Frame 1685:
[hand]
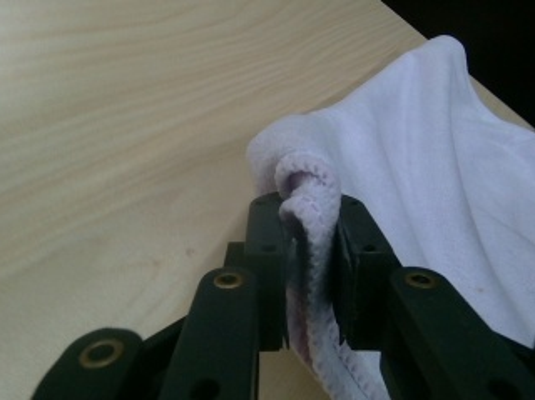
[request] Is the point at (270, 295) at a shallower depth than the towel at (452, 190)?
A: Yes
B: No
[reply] A: Yes
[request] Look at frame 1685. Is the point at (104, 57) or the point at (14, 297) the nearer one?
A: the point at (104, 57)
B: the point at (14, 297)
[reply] B: the point at (14, 297)
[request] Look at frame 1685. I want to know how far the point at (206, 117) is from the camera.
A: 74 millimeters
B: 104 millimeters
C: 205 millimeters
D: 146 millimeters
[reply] C: 205 millimeters
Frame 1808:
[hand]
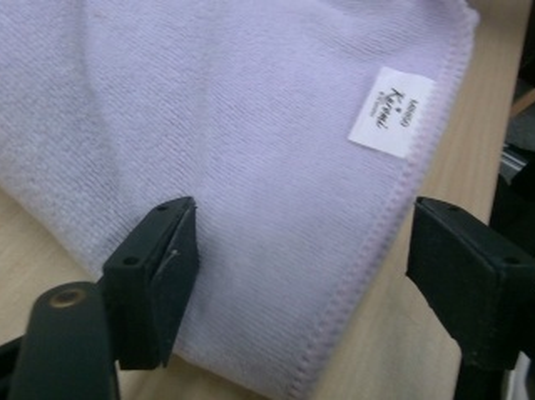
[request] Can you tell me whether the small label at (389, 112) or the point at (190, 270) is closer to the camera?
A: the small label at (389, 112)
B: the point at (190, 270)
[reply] B: the point at (190, 270)
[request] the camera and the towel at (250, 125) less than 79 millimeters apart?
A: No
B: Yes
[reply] A: No
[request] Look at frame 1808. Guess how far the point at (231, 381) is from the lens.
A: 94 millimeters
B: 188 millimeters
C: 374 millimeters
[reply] A: 94 millimeters
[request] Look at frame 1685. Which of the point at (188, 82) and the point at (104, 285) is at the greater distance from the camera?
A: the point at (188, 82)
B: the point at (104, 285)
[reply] A: the point at (188, 82)
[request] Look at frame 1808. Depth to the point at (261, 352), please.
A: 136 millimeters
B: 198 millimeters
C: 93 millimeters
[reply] C: 93 millimeters
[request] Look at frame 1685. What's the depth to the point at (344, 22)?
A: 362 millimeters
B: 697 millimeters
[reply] A: 362 millimeters
